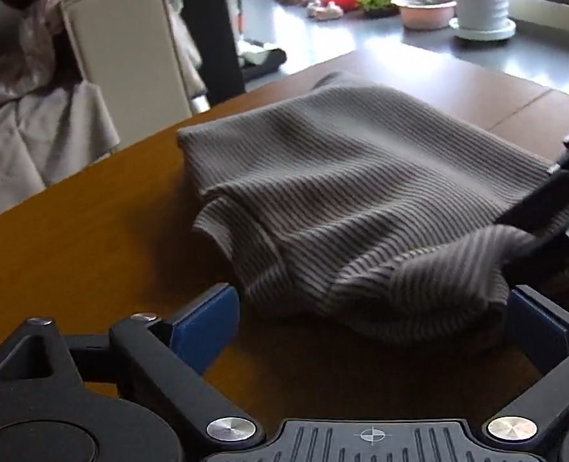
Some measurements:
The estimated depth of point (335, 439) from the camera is 6.1 centimeters.
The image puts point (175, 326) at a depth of 11.3 centimeters.
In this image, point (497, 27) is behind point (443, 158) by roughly 152.6 centimeters.
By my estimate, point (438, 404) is 21.4 centimeters from the camera.
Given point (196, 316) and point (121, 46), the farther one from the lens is point (121, 46).
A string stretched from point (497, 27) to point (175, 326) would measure 217.8 centimeters.
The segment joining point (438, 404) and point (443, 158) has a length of 16.8 centimeters.
